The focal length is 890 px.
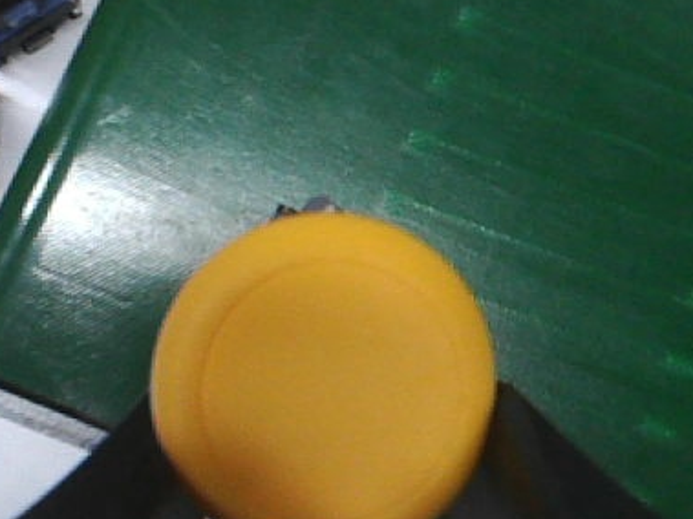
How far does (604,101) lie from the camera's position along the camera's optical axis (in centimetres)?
20.2

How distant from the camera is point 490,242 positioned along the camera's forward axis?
0.646 feet

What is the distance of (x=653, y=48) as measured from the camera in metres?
0.204

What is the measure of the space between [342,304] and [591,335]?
10.9cm

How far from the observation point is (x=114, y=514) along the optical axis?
8.5 cm

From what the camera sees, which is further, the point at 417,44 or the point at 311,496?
the point at 417,44

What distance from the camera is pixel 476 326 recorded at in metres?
0.110

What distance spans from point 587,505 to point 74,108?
137 mm

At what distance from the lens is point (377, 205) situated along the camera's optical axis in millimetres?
194

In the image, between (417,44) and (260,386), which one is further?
(417,44)

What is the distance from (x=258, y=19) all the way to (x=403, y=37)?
0.032 metres

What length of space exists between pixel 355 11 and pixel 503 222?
56 mm

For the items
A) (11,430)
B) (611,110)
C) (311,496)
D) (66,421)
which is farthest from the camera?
(11,430)

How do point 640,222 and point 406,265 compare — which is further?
point 640,222

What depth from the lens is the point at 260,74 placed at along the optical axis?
0.191m

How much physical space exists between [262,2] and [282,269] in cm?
10.3

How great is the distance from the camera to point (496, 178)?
0.198 metres

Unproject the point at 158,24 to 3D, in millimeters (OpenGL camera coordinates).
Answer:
(-40, 50, -188)

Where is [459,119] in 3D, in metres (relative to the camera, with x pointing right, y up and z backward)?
(0.025, 0.031, -0.197)

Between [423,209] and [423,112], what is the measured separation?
0.021 m

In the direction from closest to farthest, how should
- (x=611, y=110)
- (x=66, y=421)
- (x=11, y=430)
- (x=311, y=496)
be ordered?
(x=311, y=496), (x=66, y=421), (x=611, y=110), (x=11, y=430)

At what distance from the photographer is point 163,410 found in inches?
4.11

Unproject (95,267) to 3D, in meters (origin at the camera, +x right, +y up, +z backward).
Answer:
(-0.052, -0.002, -0.184)
